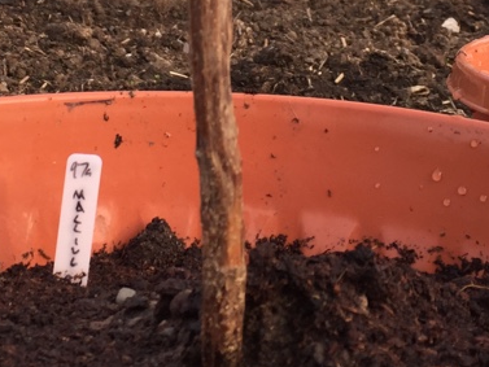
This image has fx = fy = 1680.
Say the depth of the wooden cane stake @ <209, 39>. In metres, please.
About 0.865 m
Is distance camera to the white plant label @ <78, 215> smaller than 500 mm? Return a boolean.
False
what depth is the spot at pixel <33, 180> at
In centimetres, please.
About 96.4 cm
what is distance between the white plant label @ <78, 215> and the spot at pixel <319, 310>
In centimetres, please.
About 15.5 cm
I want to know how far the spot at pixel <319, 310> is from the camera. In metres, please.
About 0.888 m
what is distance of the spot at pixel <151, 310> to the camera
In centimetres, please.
About 92.1 cm
